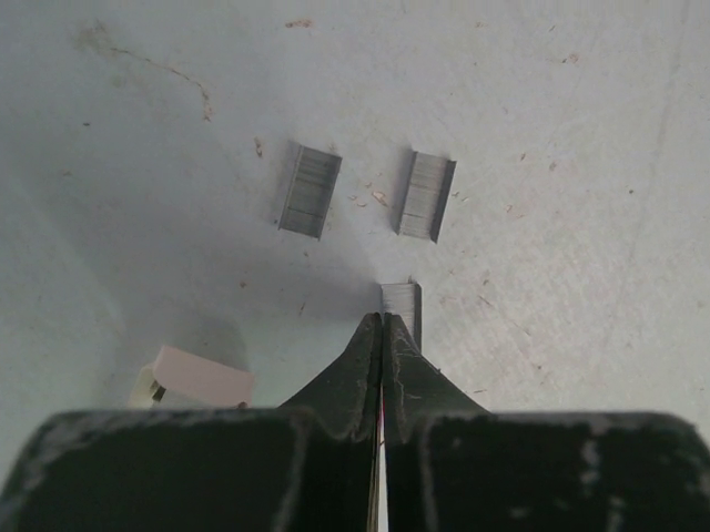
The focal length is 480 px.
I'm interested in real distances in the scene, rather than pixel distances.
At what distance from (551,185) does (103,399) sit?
6.32 inches

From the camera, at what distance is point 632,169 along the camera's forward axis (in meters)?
0.151

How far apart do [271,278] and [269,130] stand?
4.5 cm

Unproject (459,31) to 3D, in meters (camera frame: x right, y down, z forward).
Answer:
(0.032, -0.070, 0.141)

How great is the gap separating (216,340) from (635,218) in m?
0.144

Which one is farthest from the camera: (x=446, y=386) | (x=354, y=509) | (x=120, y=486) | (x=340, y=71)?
(x=340, y=71)

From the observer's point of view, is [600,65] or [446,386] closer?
[446,386]

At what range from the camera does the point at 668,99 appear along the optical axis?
0.147 metres

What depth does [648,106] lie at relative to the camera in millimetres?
148

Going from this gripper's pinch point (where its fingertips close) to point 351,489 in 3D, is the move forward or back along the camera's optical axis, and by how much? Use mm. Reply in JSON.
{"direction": "back", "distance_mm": 97}

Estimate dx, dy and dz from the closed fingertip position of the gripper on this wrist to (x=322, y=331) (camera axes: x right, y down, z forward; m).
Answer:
(-0.019, 0.003, 0.008)

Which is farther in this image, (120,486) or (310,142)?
(310,142)

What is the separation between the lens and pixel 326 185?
0.148 metres

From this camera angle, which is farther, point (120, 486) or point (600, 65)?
point (600, 65)

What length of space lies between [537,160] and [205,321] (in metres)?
0.118

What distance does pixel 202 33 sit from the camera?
0.452 feet

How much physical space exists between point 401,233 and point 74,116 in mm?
100

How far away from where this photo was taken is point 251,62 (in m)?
0.140

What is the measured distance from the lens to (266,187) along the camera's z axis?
5.79 inches

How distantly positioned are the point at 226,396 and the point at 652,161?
0.512 feet

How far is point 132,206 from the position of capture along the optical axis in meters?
0.146

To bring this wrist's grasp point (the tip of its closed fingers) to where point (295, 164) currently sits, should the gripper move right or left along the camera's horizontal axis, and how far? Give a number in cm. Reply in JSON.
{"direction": "left", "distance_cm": 2.6}

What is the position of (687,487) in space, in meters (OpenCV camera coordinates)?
(0.021, 0.014, 0.029)

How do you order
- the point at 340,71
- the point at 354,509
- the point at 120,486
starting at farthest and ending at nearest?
the point at 340,71 → the point at 354,509 → the point at 120,486

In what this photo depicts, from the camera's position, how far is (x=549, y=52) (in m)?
0.143

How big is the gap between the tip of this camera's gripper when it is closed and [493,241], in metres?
0.046

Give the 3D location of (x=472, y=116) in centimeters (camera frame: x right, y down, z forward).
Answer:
(3.6, -4.6, 14.6)
